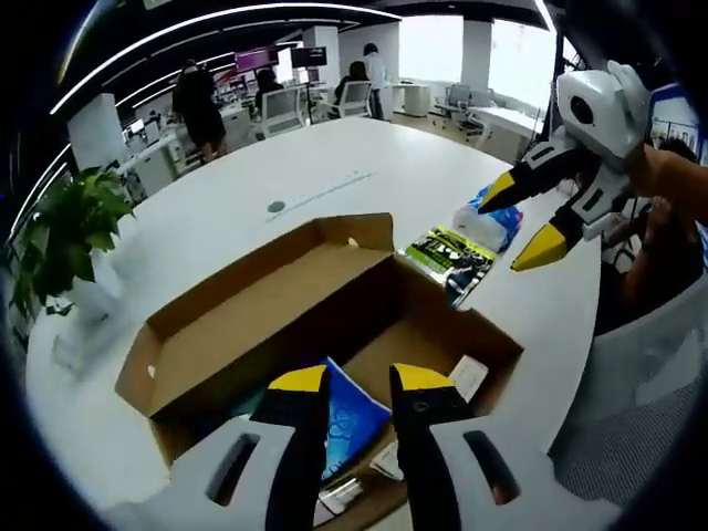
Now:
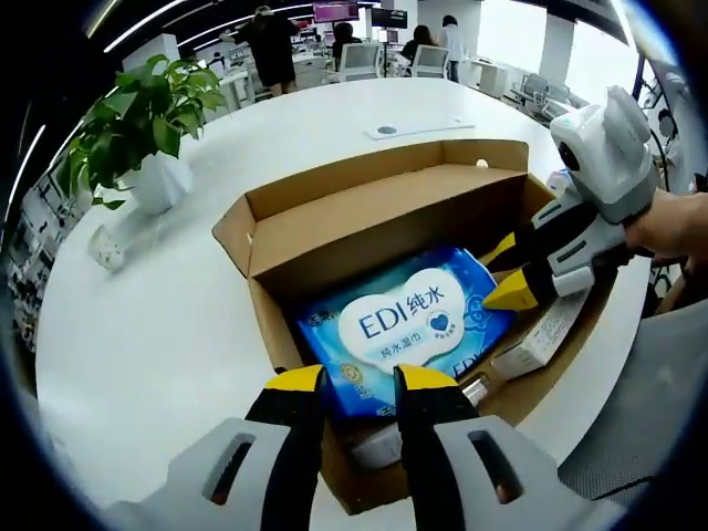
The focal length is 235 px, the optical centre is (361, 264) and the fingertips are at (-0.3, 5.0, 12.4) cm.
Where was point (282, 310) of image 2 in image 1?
[189, 430]
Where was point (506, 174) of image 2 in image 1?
[373, 258]
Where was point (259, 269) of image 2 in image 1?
[157, 407]
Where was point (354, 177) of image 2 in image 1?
[244, 277]
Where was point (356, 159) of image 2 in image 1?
[238, 263]
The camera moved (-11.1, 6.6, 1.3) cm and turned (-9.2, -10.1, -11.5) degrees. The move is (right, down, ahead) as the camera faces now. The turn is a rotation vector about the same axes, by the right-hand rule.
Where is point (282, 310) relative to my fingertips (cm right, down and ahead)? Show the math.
Match in image 1: (189, 430)
Lens distortion: too large to triangulate
Estimated depth: about 17.2 cm
Right of the camera: about -6.1 cm
Down from the camera: about 3.6 cm
From the fingertips = (right, down, depth) - fingertips = (-6.1, 3.6, 17.2) - (-0.3, 5.0, 12.4) = (-5.8, -1.4, 4.8) cm
Between the fingers? no
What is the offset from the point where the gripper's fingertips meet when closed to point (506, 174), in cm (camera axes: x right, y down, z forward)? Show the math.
Match in image 1: (373, 258)
Lens distortion: too large to triangulate
Estimated depth: about 20.6 cm
Right of the camera: about 15.7 cm
Down from the camera: about -9.8 cm
From the fingertips = (right, down, depth) - fingertips = (15.7, -9.8, 20.6) - (-0.3, 5.0, 12.4) = (16.0, -14.8, 8.2) cm
Between the fingers? no
